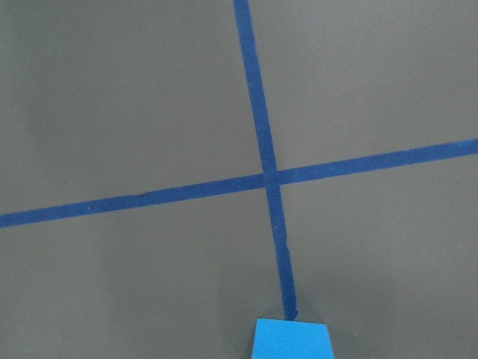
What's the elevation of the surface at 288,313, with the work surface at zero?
0.0 in
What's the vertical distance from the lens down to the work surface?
9.3 in
